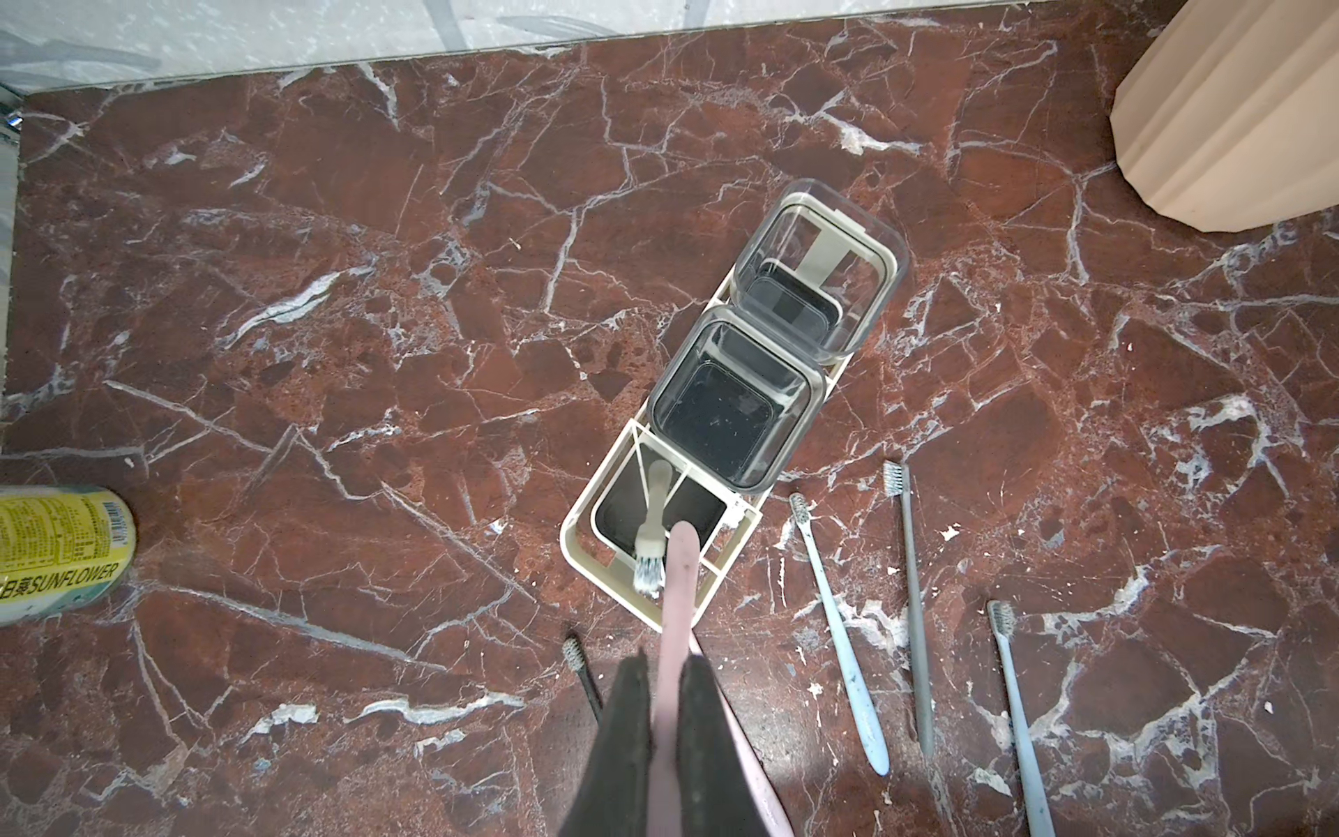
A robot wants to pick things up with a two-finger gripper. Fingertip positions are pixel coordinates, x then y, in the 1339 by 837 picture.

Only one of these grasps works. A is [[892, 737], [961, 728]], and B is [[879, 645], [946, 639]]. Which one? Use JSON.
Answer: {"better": "B", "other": "off_balance"}

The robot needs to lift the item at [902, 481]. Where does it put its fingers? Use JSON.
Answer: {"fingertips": [[889, 603], [935, 600]]}

